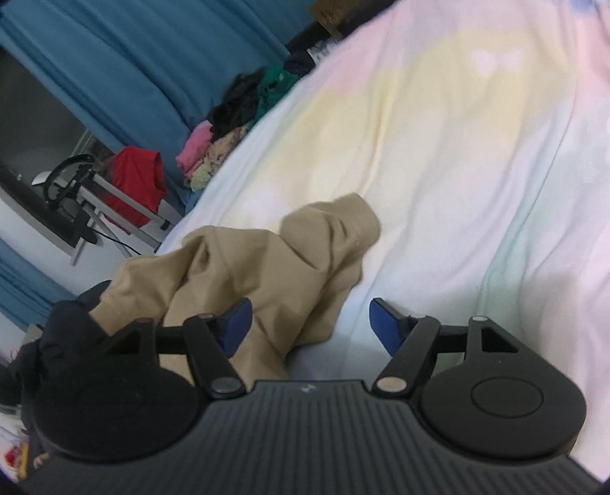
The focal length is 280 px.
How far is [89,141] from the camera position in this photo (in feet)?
4.105

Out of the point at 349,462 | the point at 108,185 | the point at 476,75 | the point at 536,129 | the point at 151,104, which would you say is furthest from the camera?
the point at 151,104

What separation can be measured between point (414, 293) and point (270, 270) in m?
0.104

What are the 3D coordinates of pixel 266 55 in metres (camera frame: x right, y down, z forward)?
(-0.236, -1.005, 1.320)

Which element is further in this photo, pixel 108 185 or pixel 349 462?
pixel 108 185

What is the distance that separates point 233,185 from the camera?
1.270 feet

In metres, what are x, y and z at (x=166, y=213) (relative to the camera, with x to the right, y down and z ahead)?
(-0.659, -0.110, 1.191)

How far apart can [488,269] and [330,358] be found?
114 mm

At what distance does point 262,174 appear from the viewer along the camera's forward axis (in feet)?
1.017

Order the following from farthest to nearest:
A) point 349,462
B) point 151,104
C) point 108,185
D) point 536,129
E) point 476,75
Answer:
point 151,104
point 108,185
point 476,75
point 536,129
point 349,462

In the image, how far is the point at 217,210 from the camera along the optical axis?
0.377m

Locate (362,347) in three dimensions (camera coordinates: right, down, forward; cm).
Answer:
(3.3, 6.8, 16.4)

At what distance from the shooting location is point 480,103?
0.198 meters

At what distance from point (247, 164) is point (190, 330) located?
0.341 m

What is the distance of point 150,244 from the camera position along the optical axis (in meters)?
1.041

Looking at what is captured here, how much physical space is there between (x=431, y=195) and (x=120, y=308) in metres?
0.281

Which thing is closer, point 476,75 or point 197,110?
point 476,75

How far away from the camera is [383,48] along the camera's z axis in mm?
357

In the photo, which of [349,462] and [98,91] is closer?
[349,462]

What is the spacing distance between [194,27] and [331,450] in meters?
1.642

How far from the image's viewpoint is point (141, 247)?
1123mm

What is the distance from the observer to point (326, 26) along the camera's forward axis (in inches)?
46.03

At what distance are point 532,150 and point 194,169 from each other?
1275 mm
